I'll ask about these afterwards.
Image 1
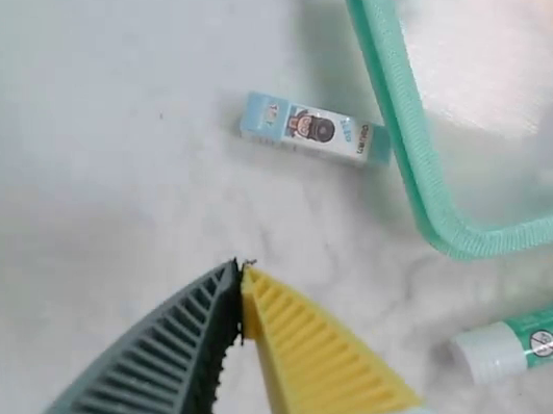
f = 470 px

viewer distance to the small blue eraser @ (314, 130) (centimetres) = 18.4
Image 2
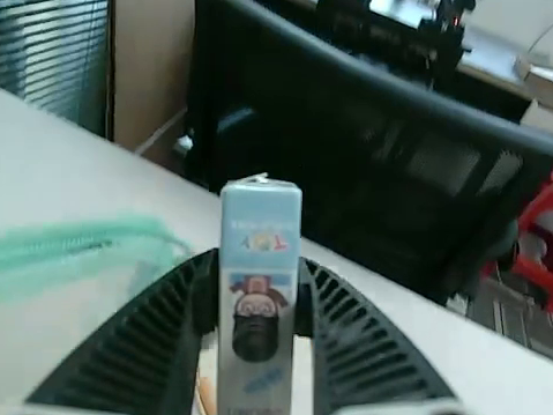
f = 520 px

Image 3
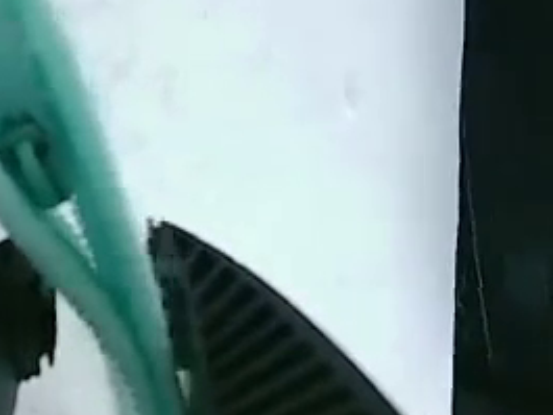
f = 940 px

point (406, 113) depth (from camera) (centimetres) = 52.3
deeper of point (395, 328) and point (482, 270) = point (482, 270)
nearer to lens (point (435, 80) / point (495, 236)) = point (435, 80)
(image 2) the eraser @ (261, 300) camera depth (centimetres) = 12.5
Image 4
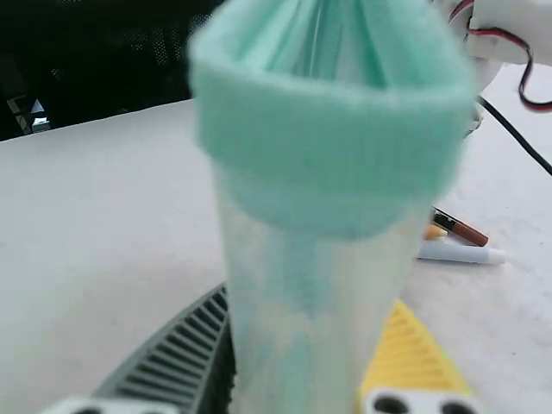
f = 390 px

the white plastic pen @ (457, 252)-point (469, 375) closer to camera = point (469, 375)
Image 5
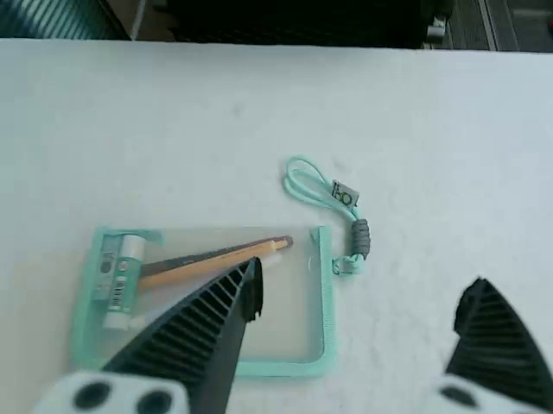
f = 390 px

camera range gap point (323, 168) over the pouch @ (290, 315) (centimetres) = 6.6
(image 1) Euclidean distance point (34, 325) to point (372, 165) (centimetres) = 15.2
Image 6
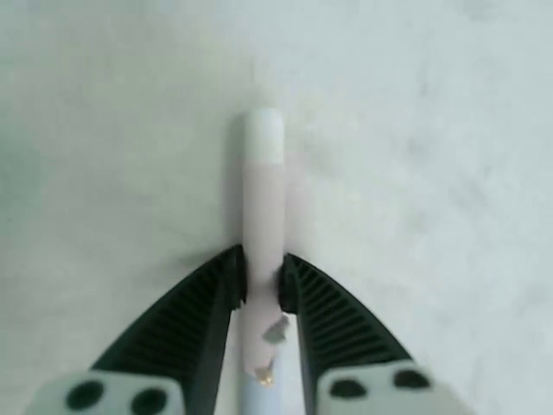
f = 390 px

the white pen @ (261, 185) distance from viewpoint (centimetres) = 12.2
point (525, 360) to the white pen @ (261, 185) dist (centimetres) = 11.1
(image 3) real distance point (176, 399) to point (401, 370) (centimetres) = 41.7
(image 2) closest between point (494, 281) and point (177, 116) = point (177, 116)
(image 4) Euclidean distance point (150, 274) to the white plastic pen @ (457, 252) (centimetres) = 22.0
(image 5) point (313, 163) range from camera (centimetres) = 40.0
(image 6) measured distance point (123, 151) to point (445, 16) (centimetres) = 10.6
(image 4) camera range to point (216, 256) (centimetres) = 29.1
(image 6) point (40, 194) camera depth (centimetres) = 12.0
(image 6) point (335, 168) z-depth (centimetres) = 12.4
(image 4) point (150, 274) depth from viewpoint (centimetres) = 28.2
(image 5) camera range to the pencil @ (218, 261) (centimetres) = 34.9
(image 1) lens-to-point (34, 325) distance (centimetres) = 19.2
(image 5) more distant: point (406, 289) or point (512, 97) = point (512, 97)
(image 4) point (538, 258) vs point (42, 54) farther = point (42, 54)
